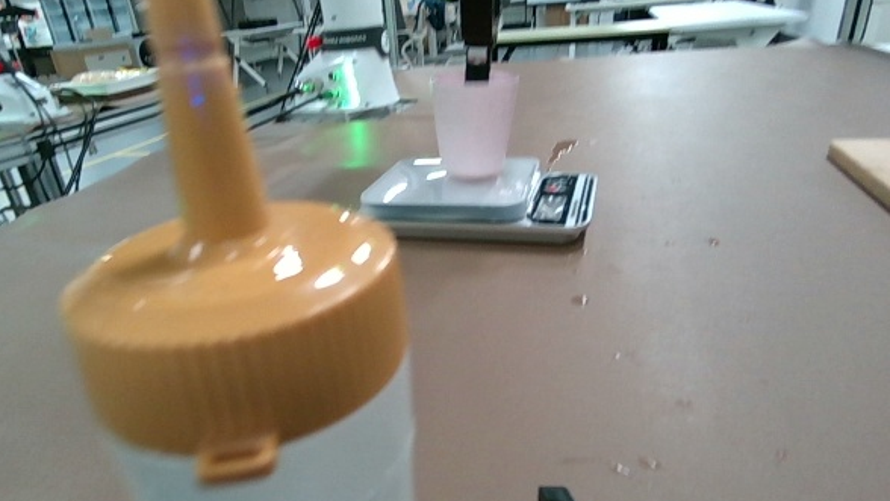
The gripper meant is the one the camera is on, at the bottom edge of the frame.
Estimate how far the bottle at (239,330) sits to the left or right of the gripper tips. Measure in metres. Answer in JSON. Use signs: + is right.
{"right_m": -0.011}
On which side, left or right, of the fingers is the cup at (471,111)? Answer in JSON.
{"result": "right"}
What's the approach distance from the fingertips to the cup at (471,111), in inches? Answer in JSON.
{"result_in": 13.6}
